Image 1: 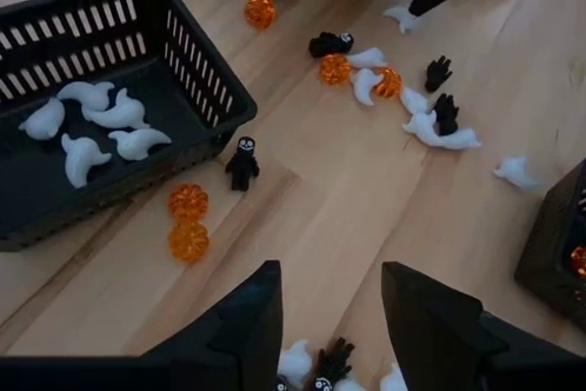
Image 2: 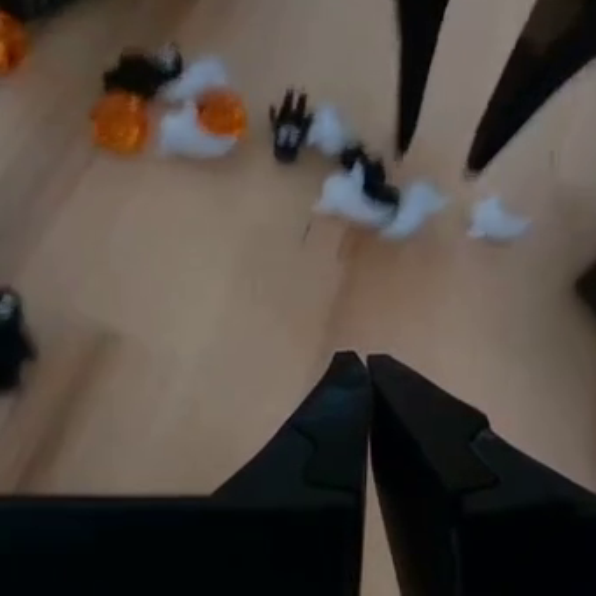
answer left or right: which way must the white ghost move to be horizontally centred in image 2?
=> left
